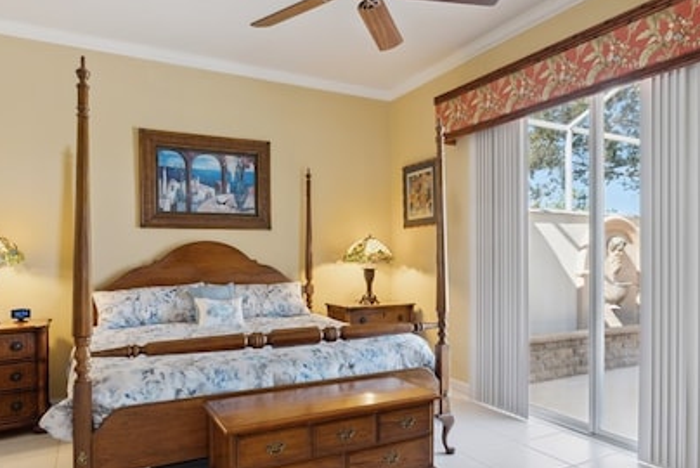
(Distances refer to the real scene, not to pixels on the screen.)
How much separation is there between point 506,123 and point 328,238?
6.81ft

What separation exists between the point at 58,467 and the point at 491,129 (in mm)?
3721

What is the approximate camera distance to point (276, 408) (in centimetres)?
232

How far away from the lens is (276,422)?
84.8 inches

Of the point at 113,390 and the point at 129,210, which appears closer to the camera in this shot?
the point at 113,390

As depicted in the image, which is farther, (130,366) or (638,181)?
(638,181)

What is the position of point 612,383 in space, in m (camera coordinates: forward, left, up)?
(3.56, -1.90, -1.09)

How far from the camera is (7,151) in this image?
4.03m

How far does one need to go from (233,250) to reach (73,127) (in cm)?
156

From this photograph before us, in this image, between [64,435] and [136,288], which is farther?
[136,288]

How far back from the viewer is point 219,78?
474cm

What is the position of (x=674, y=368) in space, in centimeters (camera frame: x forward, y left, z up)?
(266, -177, -73)

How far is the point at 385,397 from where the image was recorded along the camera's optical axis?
2.46 m

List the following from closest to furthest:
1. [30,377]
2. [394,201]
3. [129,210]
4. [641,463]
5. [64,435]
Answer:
1. [64,435]
2. [641,463]
3. [30,377]
4. [129,210]
5. [394,201]

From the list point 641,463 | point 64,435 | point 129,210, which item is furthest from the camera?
point 129,210

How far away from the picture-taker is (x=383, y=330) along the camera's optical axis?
10.1 ft

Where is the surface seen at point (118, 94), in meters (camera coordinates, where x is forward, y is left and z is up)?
(4.37, 1.88, 1.13)

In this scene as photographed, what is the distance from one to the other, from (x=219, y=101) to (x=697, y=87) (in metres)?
3.68

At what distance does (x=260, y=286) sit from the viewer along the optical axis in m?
4.48

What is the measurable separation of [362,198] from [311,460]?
3.37m

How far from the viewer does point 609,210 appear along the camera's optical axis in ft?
11.0

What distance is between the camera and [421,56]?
14.9ft

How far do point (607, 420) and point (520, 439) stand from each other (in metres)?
0.63
